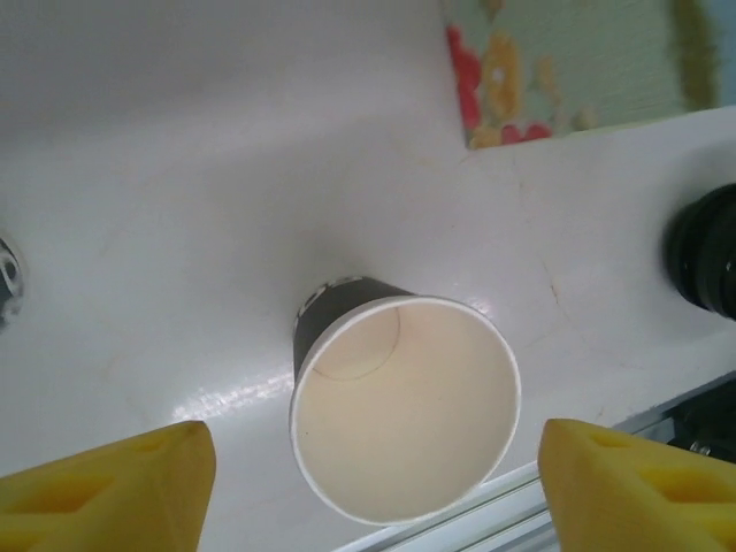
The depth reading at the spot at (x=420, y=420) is 21.6 centimetres.
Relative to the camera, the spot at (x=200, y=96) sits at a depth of 22.2 centimetres.
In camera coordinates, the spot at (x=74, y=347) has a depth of 22.8 centimetres.
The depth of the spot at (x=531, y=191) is 28.1 centimetres.
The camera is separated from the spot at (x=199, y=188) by 23.0 centimetres.
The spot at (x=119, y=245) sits 22.5 centimetres from the camera.
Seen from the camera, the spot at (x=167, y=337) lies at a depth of 23.9 centimetres.
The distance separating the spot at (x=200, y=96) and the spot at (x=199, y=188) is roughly 4.5 centimetres.
